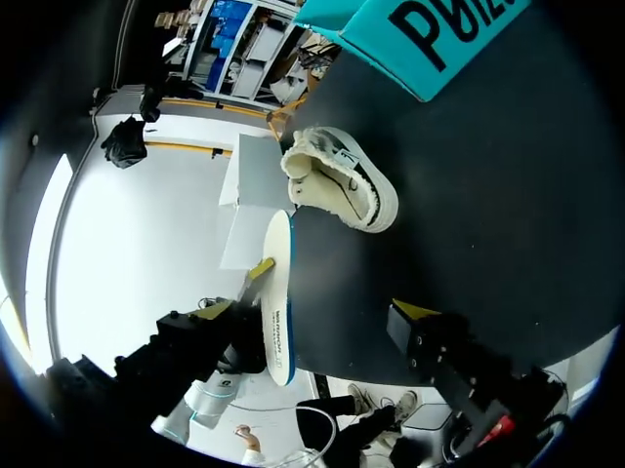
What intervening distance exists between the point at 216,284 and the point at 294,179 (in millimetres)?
1383

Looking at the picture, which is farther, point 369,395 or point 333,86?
point 369,395

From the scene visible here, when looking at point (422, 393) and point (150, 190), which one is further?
point (150, 190)

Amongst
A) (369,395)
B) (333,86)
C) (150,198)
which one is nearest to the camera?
(333,86)

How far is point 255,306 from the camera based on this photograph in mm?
283

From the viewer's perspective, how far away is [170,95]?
1250mm

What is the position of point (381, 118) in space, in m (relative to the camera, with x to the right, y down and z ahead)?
(0.105, -0.179, 0.276)

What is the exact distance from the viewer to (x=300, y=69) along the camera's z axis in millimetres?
1640

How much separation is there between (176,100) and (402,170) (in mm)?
2187

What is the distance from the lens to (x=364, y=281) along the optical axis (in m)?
0.299

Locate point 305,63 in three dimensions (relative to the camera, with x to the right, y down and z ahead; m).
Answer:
(-0.077, -1.395, 1.278)

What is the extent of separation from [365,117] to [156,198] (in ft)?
5.700

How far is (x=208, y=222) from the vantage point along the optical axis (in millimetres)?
1524

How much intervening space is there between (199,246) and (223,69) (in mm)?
1794

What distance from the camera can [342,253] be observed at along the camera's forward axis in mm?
347

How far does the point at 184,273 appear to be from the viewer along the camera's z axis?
1.295 m

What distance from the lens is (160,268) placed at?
1.201 m
